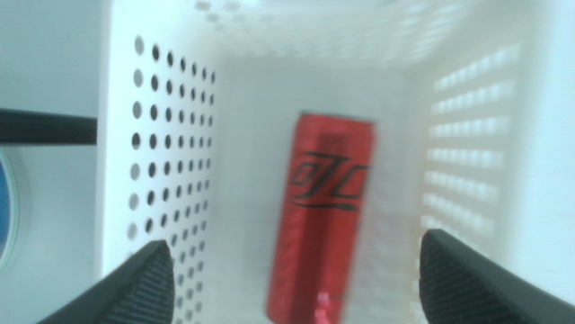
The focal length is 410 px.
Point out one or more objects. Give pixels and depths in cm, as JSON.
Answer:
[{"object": "dropped red can", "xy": [325, 229], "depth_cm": 22.2}, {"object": "dustbin", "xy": [154, 181], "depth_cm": 20.7}]

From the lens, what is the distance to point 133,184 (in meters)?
0.188

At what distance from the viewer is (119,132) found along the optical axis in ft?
0.577

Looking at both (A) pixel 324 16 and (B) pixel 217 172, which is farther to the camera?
(B) pixel 217 172

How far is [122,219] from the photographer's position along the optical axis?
180mm

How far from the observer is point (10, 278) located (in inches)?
13.11

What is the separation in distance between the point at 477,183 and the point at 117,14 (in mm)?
189

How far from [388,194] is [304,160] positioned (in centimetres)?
8.9

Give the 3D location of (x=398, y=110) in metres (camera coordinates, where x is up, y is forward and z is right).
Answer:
(0.035, 0.278, 0.076)

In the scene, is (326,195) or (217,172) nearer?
(326,195)

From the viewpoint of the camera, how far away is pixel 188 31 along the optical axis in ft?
0.729

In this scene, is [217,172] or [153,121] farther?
[217,172]

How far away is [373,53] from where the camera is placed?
25.3 cm

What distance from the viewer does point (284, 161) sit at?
290mm

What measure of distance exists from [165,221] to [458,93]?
179 mm

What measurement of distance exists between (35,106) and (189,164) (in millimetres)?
161

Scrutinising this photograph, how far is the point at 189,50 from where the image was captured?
0.230 meters

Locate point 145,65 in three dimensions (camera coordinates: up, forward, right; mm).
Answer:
(44, 187, -65)
